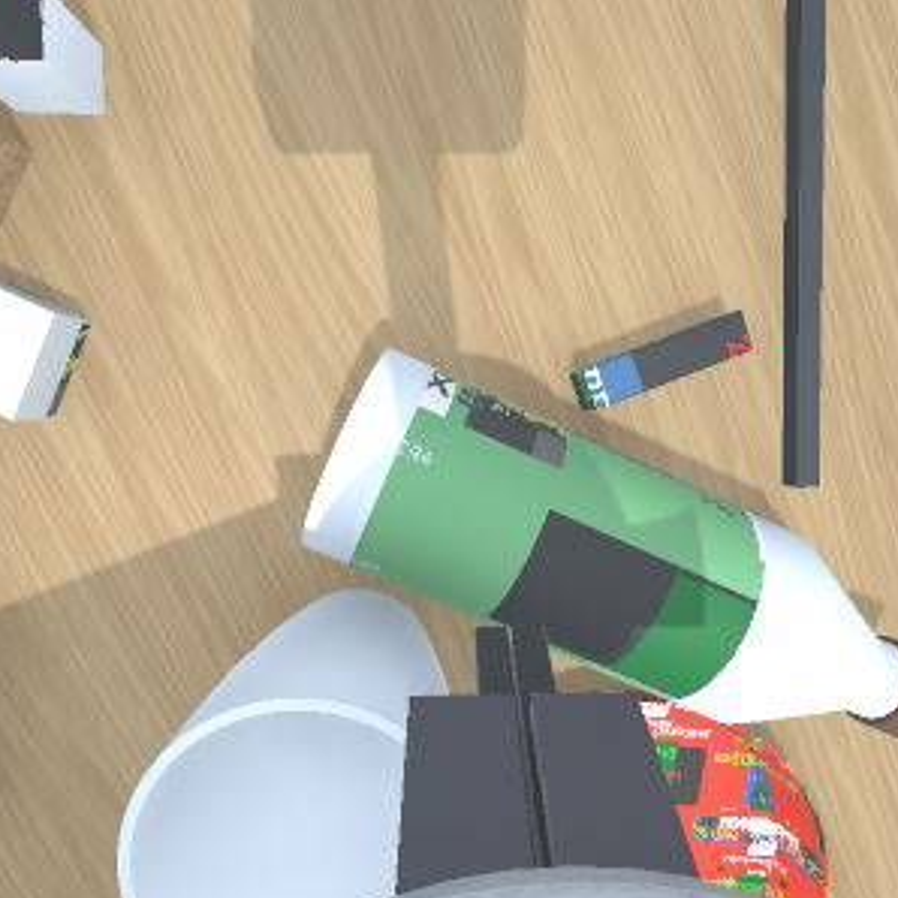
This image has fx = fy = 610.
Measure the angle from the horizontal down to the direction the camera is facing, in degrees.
Approx. 85°.
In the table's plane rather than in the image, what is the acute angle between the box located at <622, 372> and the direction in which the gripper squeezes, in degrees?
Approx. 20°.
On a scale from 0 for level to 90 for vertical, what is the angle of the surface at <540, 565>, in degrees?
Approx. 7°.
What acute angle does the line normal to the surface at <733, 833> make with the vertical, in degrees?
Approx. 0°.
